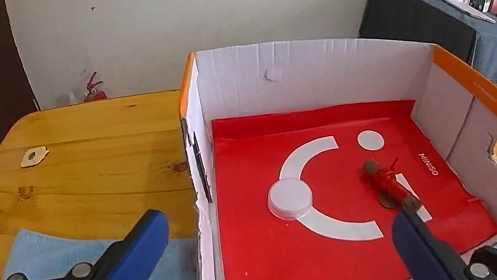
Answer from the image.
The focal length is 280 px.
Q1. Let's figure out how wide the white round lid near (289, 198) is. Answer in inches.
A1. 1.5 in

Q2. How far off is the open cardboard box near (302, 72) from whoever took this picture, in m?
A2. 0.285 m

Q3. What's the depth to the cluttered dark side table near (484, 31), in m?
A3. 0.674 m

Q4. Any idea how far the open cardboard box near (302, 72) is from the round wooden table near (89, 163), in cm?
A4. 27.7 cm

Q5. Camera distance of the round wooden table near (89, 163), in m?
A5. 0.284 m

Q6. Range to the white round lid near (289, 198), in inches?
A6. 9.4 in

